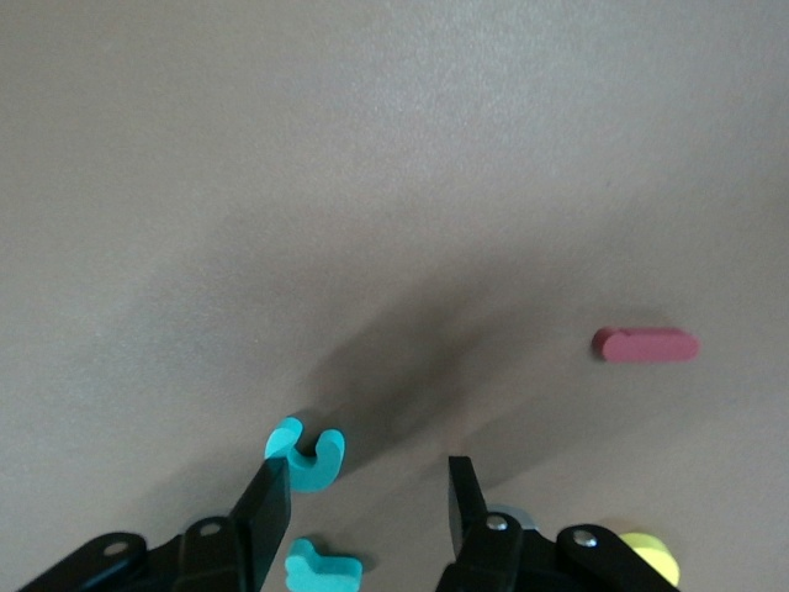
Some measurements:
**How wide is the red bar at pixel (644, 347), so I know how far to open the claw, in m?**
0.011 meters

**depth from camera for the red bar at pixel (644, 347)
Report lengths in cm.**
14.2 centimeters

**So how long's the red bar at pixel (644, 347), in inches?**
1.2 inches

